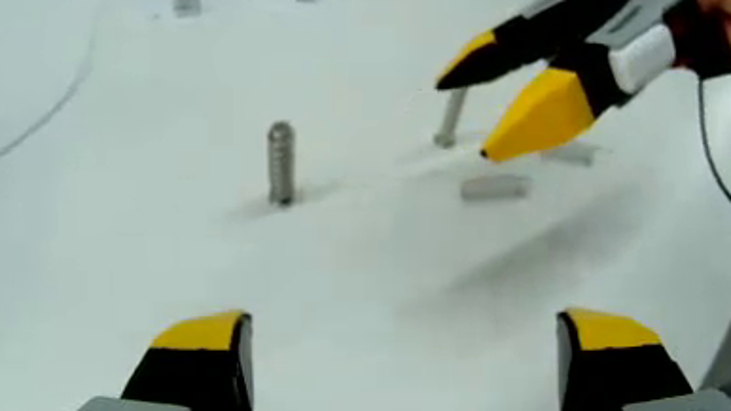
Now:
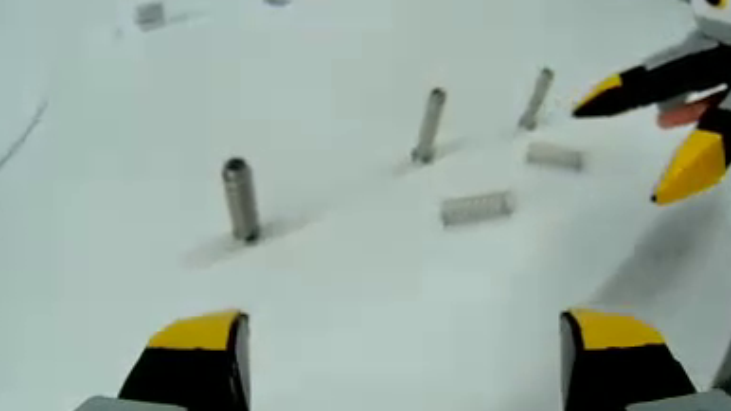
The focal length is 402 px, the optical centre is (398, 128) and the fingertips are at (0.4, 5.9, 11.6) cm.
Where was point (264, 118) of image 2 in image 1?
[296, 99]
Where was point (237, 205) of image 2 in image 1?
[278, 167]
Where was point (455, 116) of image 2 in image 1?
[474, 110]
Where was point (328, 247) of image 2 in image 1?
[357, 214]
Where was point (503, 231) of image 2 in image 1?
[519, 212]
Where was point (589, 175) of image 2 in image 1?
[599, 167]
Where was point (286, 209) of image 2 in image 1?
[320, 178]
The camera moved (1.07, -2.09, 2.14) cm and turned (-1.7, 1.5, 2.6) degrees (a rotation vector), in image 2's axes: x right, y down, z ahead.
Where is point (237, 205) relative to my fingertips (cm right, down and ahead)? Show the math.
Match in image 1: (278, 167)
Lens distortion: too large to triangulate
Depth by eye ≈ 19.6 cm
Right of the camera ≈ -8.4 cm
Down from the camera ≈ 4.0 cm
From the fingertips = (right, down, depth) − fingertips = (-8.4, 4.0, 19.6) − (0.4, 5.9, 11.6) = (-8.8, -1.9, 8.0) cm
Between the fingers? no
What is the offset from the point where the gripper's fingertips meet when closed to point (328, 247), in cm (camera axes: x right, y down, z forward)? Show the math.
Match in image 1: (357, 214)
Lens distortion: small
With the camera's turn undone = (357, 214) rotated by (1.7, -1.5, -2.6) degrees = (350, 204)
Shift in y = 204 − 247 = -43 px
Pixels from centre = 204 − 128 = 76 px
Depth = (focal length × move down − pixels from centre × move ahead) / shift = (402 × (-2.09) − 76 × 2.14) / (-43) = (-840.18 − 162.64) / (-43) = -1002.82 / (-43) = 23.3 cm
Right of the camera ≈ -4.2 cm
Down from the camera ≈ 7.2 cm
From the fingertips = (right, down, depth) − fingertips = (-4.2, 7.2, 23.3) − (0.4, 5.9, 11.6) = (-4.6, 1.3, 11.7) cm
Between the fingers? no
